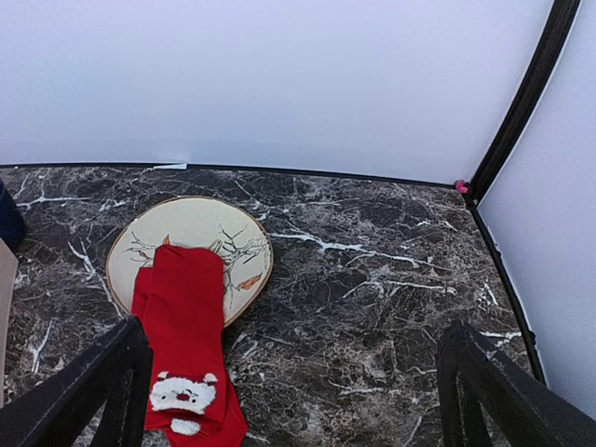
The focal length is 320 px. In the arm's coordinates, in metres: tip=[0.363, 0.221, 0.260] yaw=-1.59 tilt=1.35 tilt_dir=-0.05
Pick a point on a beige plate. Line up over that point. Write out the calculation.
Beige plate: pixel (197, 221)
Where the gripper would land: (260, 430)
Gap right in the image ≈ -0.099 m
Gap up in the image ≈ 0.251 m
Image right, in the arm's axes = (cos(yaw), sin(yaw)) = (cos(-1.59), sin(-1.59)) = (-0.019, -1.000)
Image up, in the arm's axes = (-sin(yaw), cos(yaw)) = (1.000, -0.019)
Move = gap right × image right + gap up × image up = -0.099 × (-0.019, -1.000) + 0.251 × (1.000, -0.019) = (0.253, 0.094) m
Target = tip + move = (0.363, 0.221) + (0.253, 0.094) = (0.616, 0.315) m
Length of the move = √(0.253² + 0.094²) = 0.270 m
Lined up to begin with (within 0.02 m)? 0.270 ≥ 0.02, so no
